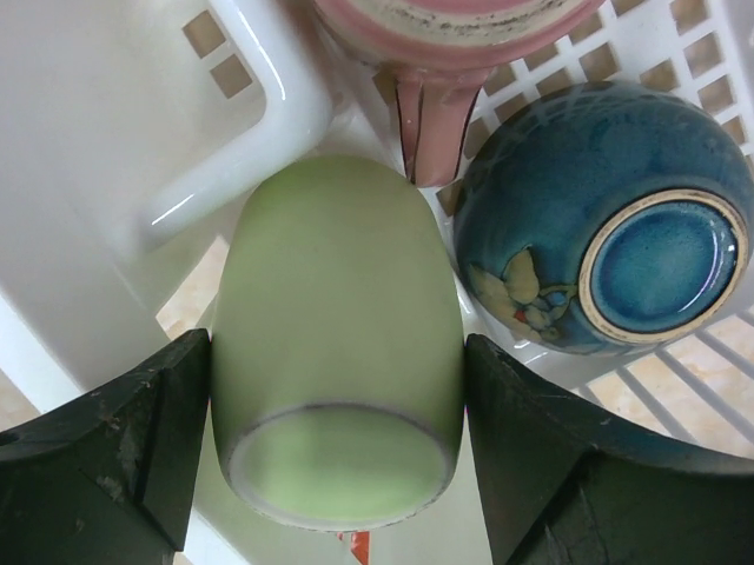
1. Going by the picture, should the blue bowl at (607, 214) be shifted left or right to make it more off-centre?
right
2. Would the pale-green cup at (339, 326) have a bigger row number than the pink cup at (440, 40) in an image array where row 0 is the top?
yes
